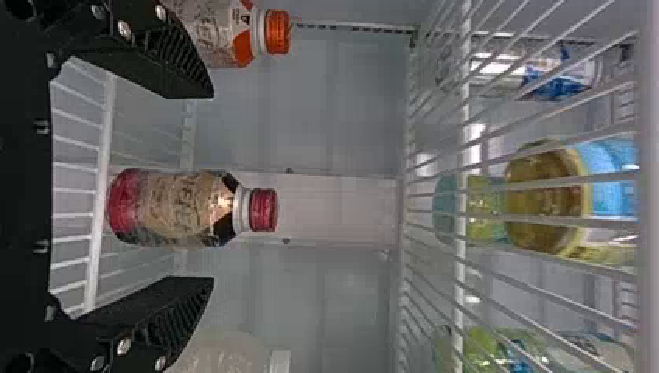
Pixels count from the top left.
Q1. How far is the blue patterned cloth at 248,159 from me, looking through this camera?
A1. I can't find the blue patterned cloth in this picture.

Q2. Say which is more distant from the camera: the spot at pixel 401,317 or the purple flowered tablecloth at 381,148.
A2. I can't answer that: there isn't a purple flowered tablecloth in the photo.

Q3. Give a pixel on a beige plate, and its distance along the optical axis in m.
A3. No beige plate in view, so I can't say.

